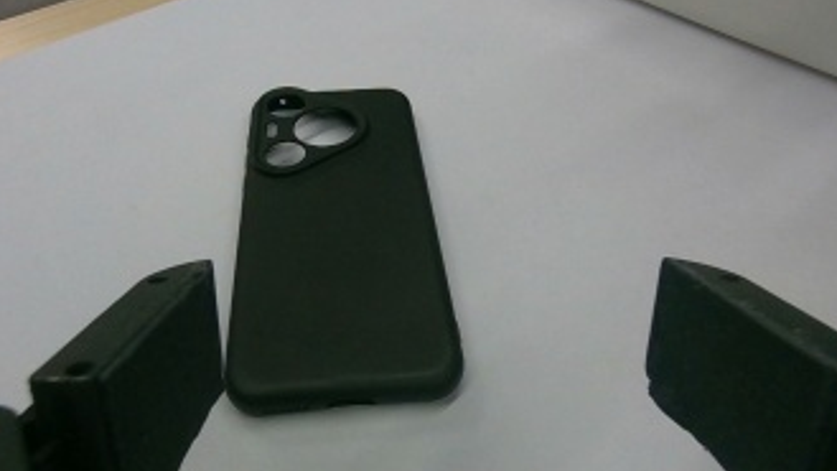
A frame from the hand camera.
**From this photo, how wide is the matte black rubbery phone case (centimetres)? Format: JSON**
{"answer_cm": 8}

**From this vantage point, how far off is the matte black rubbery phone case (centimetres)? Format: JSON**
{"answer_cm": 19}

